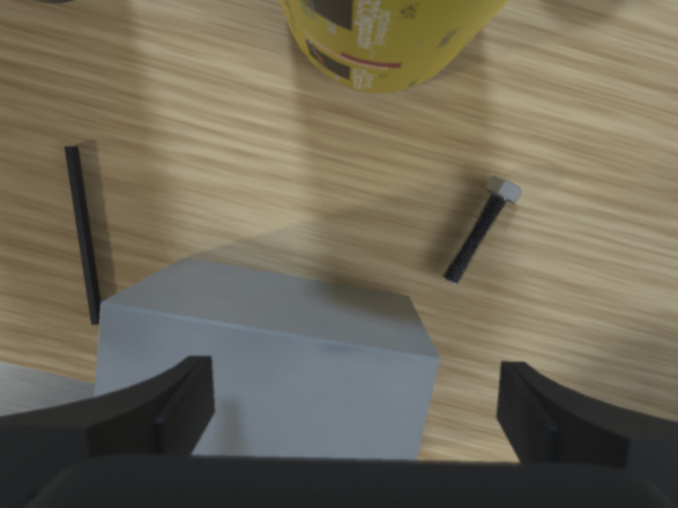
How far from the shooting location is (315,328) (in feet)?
0.427

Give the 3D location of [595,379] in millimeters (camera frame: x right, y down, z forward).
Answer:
(117, 57, 192)

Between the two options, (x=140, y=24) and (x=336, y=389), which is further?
(x=140, y=24)

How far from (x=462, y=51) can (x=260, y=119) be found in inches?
3.34

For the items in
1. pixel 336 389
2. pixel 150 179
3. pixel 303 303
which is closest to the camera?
pixel 336 389

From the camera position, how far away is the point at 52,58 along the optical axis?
6.69 inches

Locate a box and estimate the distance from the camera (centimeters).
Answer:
(278, 359), 12.4 centimeters

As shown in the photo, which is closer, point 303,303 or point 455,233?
point 303,303

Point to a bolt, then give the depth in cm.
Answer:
[478,230], 17.1 cm

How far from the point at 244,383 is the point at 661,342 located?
183 millimetres

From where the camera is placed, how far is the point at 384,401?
0.126m

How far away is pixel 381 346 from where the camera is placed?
0.410ft

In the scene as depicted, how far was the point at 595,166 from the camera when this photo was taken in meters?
0.174

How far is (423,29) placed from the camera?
3.56 inches

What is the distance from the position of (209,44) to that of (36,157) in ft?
0.281

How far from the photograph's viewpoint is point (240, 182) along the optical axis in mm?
178

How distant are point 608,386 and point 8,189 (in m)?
0.275

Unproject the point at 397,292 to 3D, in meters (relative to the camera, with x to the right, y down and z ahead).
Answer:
(0.026, 0.017, 0.186)

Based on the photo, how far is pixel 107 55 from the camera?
16.9 centimetres
